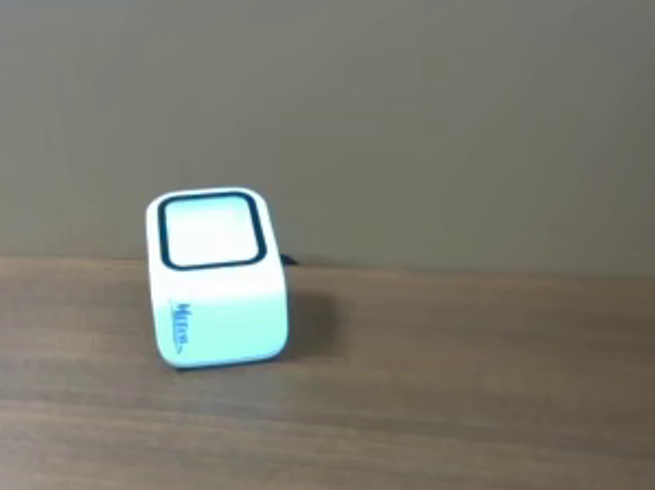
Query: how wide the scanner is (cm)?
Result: Roughly 8.9 cm.
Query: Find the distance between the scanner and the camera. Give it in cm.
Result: Estimated at 47.3 cm.
